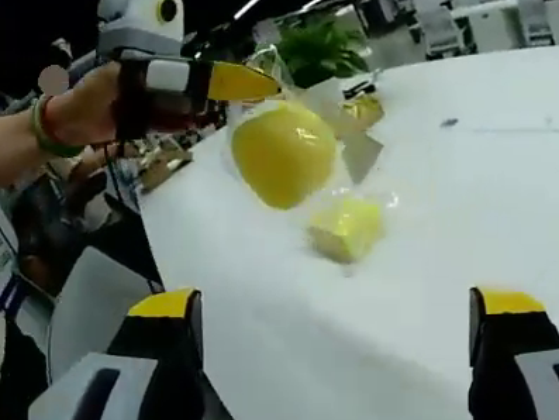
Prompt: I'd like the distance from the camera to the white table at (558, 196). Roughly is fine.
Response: Roughly 0.24 m.

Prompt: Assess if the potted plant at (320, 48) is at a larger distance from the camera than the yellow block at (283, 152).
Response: Yes.

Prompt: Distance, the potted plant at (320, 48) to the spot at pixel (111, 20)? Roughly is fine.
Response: Roughly 0.70 m.

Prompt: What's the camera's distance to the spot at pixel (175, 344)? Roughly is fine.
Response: Roughly 0.08 m.

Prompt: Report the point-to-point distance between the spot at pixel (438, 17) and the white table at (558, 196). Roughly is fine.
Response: Roughly 3.36 m.

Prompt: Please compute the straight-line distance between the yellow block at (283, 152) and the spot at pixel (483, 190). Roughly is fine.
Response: Roughly 0.29 m.

